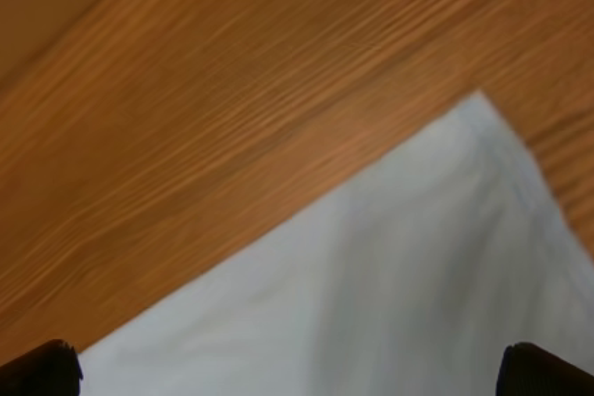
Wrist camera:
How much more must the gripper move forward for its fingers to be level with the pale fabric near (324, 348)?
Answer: ~5.8 inches
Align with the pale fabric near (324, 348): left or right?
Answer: right
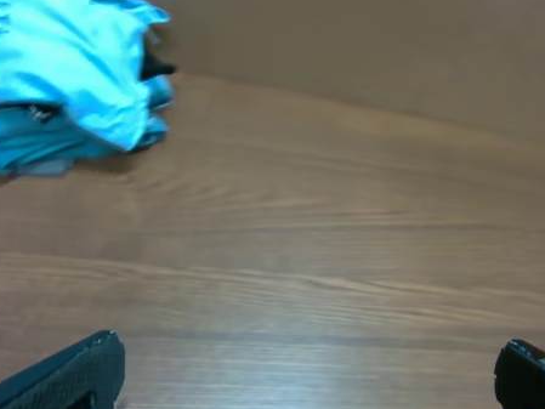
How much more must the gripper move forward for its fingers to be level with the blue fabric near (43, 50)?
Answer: ~13.3 inches
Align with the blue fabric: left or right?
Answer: left
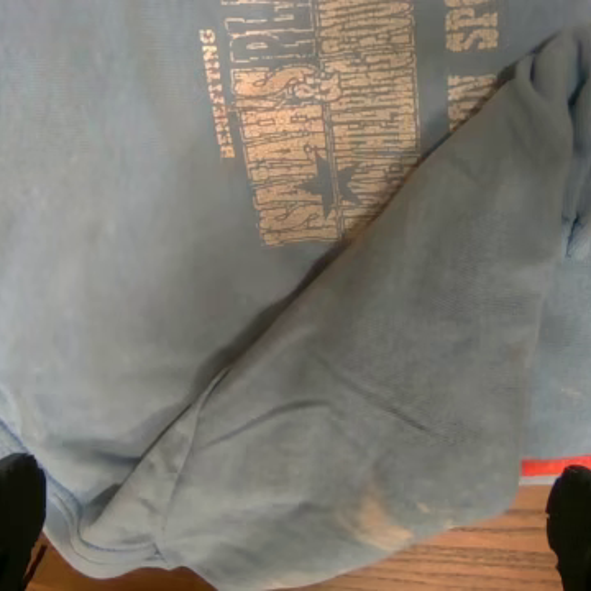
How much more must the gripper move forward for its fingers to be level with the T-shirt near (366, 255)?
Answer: ~2.8 inches
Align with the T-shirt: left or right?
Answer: right
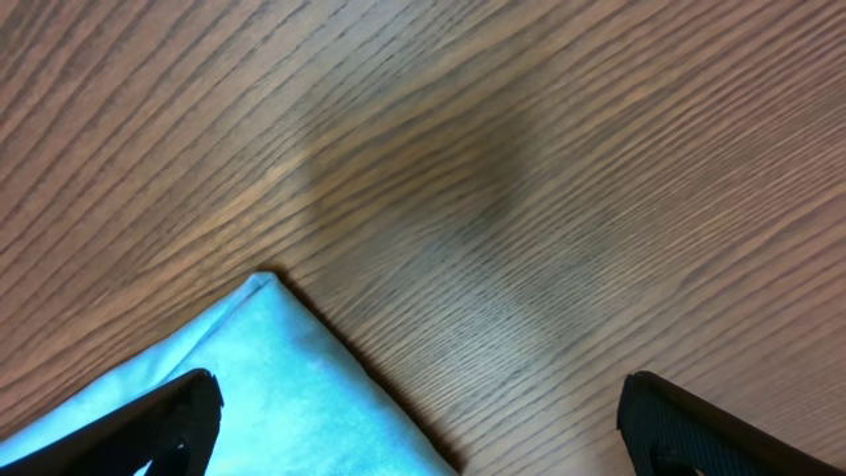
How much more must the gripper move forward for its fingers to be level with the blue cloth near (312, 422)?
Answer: ~3.9 inches
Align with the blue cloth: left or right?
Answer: left
